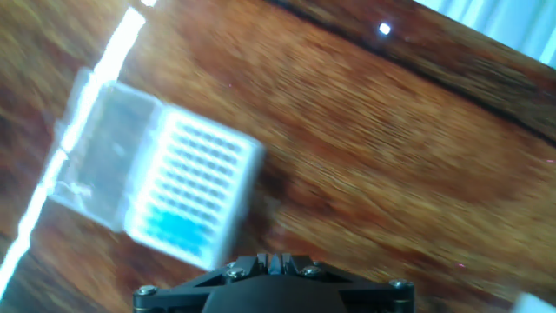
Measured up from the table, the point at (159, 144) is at 0.057 m.
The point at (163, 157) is 0.057 m above the table.
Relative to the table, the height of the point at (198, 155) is 0.056 m.
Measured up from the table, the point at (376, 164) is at 0.000 m.
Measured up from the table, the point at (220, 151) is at 0.056 m.
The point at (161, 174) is 0.057 m above the table.
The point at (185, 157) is 0.056 m above the table.
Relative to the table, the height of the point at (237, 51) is 0.000 m.
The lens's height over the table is 0.388 m.
